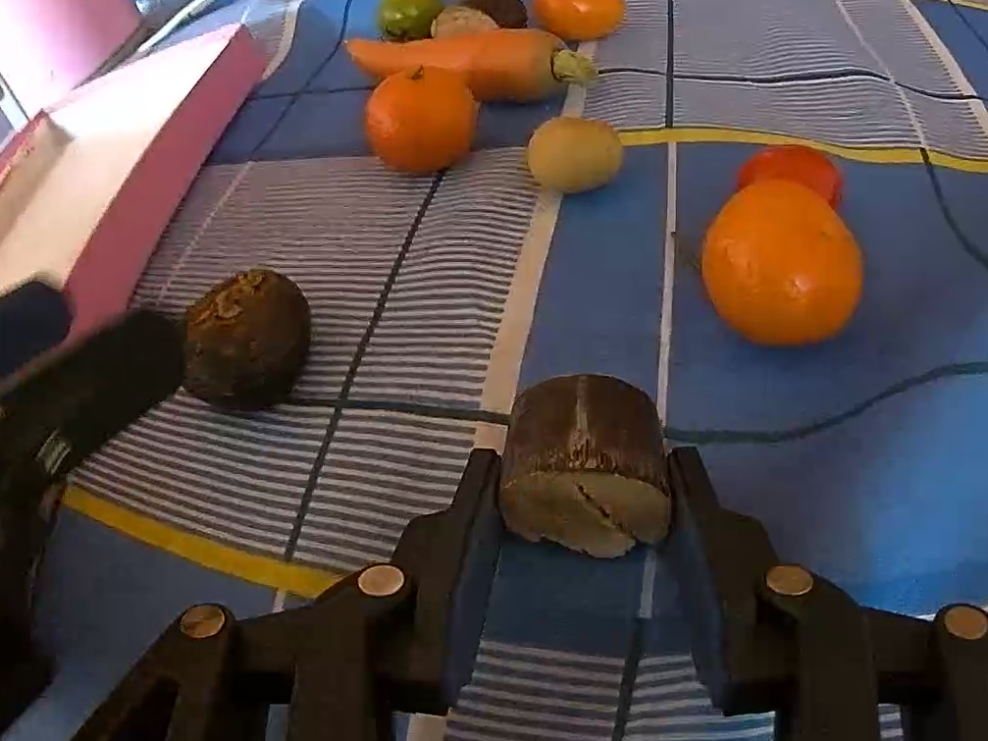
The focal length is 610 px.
Please work out how wide the yellowish fruit @ column 571, row 152 is. Use mm. A rough figure will do.
29
In terms of distance to the camera, which is greater: the red tomato @ column 800, row 166 or the large orange @ column 783, row 263?
red tomato
Quick one: depth of the carrot @ column 516, row 64? Use mm. A rough figure will do.
211
